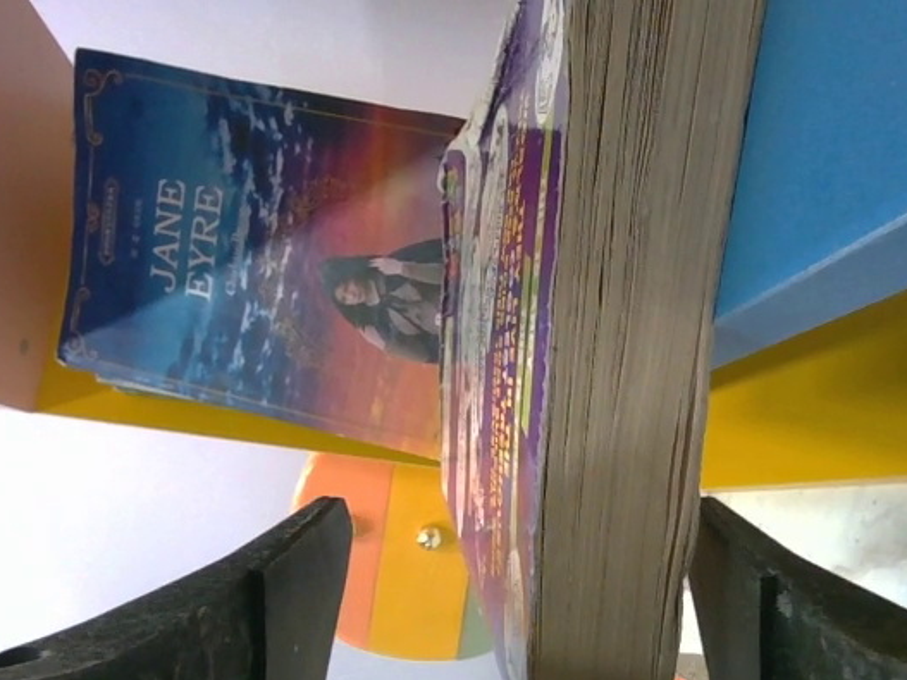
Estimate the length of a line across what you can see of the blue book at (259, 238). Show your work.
Real size ~ 14.4 cm
Edges: (228, 407), (287, 90)
Apparent size = sqrt((287 - 228)**2 + (407 - 90)**2) = 322 px
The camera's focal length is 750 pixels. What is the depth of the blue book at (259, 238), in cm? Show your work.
Distance = focal length * real size / apparent size = 750 * 14.4 / 322 = 33.5 cm
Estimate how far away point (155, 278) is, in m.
0.346
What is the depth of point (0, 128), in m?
0.368
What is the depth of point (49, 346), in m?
0.454
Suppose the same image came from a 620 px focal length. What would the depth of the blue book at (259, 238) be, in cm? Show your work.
Distance = focal length * real size / apparent size = 620 * 14.4 / 322 = 27.7 cm
